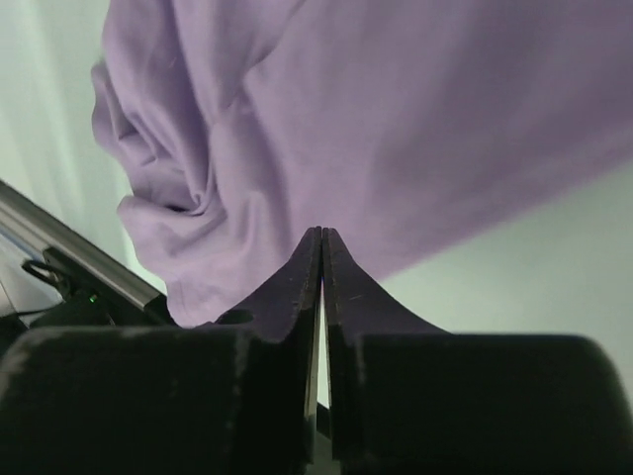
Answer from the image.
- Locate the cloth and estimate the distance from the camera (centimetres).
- (396,119), 16.6 centimeters
